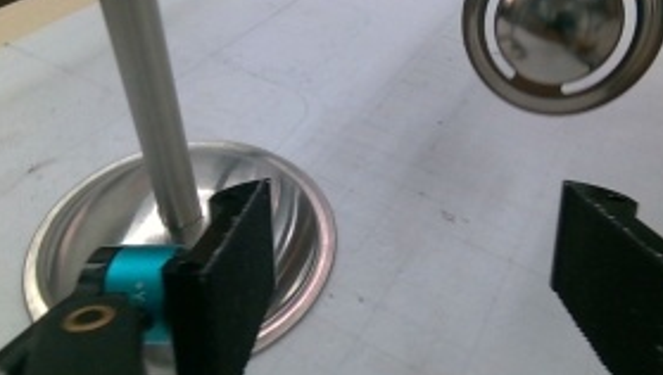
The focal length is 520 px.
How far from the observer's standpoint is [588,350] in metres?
0.23

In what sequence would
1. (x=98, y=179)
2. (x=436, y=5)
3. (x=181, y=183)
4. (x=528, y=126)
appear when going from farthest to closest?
(x=436, y=5) > (x=528, y=126) > (x=98, y=179) > (x=181, y=183)

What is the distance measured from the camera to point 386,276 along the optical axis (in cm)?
25.5

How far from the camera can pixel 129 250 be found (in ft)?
0.28

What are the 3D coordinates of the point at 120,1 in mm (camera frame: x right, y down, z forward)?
(-69, -61, 175)

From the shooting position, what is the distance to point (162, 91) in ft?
0.66

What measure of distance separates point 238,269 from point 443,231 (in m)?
0.20

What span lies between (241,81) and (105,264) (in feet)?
0.98

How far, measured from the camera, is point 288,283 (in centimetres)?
24.7

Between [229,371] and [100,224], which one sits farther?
[100,224]

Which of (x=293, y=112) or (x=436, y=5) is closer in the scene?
(x=293, y=112)

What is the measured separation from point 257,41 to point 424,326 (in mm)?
267

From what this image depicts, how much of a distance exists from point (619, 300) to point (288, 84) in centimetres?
31.3

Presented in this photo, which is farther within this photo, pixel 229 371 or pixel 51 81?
pixel 51 81

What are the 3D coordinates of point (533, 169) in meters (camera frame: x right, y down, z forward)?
(0.126, -0.011, 0.314)

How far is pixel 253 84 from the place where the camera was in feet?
1.20

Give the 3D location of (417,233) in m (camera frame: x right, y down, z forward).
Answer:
(0.046, 0.025, 0.275)

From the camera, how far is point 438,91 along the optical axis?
369 mm

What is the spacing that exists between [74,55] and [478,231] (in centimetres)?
31.1

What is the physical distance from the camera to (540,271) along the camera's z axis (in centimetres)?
25.9

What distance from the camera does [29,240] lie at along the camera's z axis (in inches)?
10.50

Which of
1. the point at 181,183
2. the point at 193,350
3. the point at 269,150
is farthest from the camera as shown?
the point at 269,150

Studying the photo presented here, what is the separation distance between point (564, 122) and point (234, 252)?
32.5cm
